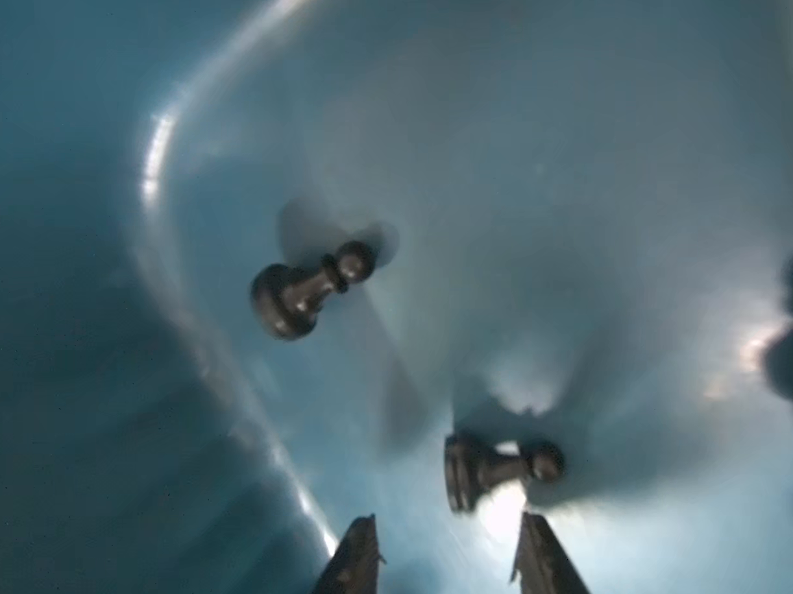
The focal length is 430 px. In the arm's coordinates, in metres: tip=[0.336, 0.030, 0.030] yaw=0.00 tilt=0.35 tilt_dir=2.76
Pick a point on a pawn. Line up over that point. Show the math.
Pawn: at (480, 468)
Going straight down, the gripper lands at: (461, 493)
Error right in the image: about 0.006 m
Error up in the image: about 0.014 m
Image right, in the arm's axes = (cos(yaw), sin(yaw)) = (cos(0.00), sin(0.00)) = (1.000, 0.000)
Image up, in the arm's axes = (-sin(yaw), cos(yaw)) = (0.000, 1.000)
Move = error right * image right + error up * image up = 0.006 * (1.000, 0.000) + 0.014 * (0.000, 1.000) = (0.006, 0.014) m
Goal = tip + move = (0.336, 0.030) + (0.006, 0.014) = (0.342, 0.044) m
Length of the move = sqrt(0.006^2 + 0.014^2) = 0.015 m
Already lined up (within 0.02 m)? 0.015 < 0.02, so yes
